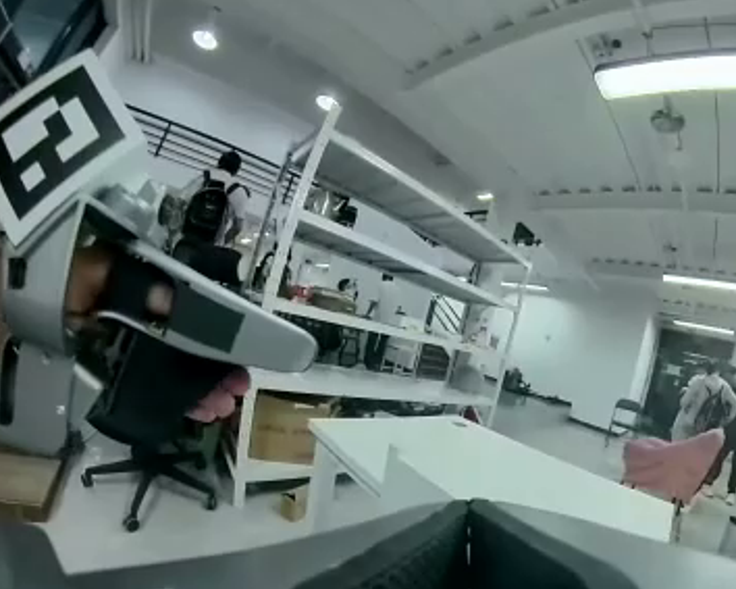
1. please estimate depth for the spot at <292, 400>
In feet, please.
5.5 feet, roughly.
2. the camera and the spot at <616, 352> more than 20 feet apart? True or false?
false
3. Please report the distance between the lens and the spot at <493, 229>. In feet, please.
Somewhere near 10.2 feet.
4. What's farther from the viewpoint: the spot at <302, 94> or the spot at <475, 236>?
It's the spot at <302, 94>.
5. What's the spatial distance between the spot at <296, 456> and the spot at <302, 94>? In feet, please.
23.5 feet or so.
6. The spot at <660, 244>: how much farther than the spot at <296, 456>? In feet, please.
Roughly 4.2 feet.
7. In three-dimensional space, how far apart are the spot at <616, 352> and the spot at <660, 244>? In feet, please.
It comes to 7.4 feet.
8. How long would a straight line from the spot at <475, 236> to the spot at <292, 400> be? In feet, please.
approx 5.7 feet
